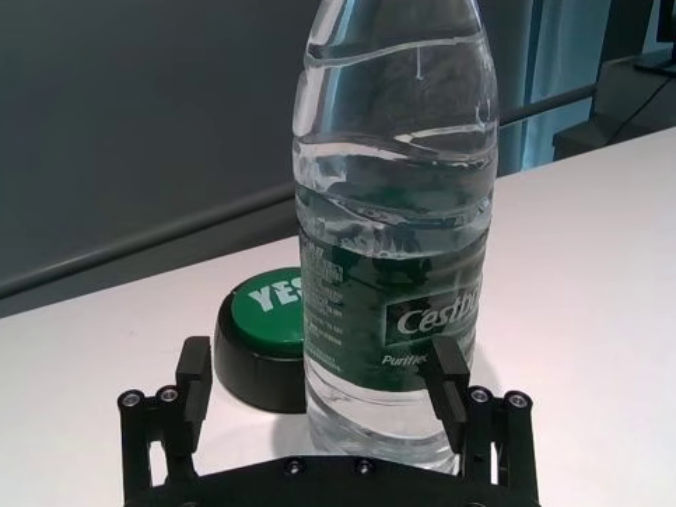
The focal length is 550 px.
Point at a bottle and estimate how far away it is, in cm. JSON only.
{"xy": [398, 175], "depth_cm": 14.9}
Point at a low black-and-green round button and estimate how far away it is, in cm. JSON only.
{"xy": [262, 314], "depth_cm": 26.6}
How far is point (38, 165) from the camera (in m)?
0.723
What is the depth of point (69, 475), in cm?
23.8
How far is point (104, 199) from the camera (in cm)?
78.5
